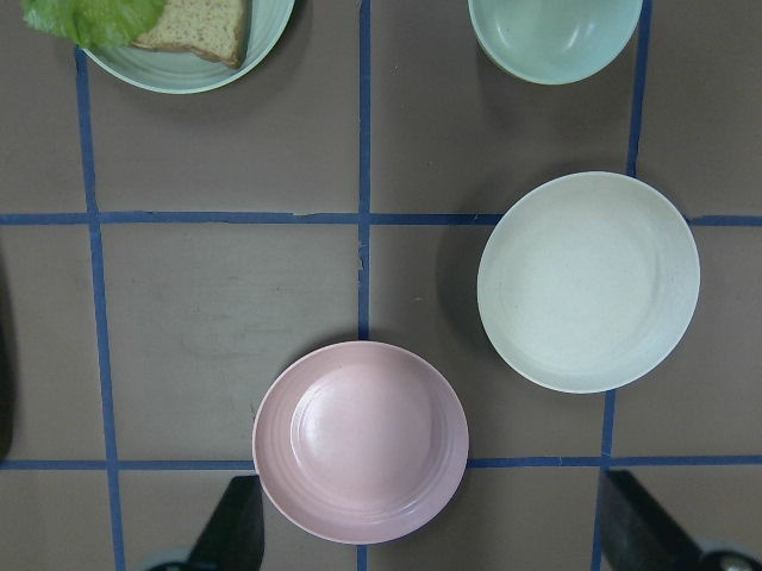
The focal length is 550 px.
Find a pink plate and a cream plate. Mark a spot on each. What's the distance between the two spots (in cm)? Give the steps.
Pink plate: pixel (362, 440), depth ≈ 53.8 cm
Cream plate: pixel (587, 280), depth ≈ 51.3 cm
Gap across the image ≈ 26.2 cm
Depth gap = 53.8 - 51.3 = 2.5 cm
Distance = √(gap across the image² + depth gap²) = √(26.2² + 2.5²) = 26.3 cm
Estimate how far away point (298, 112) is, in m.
0.485
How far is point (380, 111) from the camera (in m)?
0.487
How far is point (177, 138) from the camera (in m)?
0.485
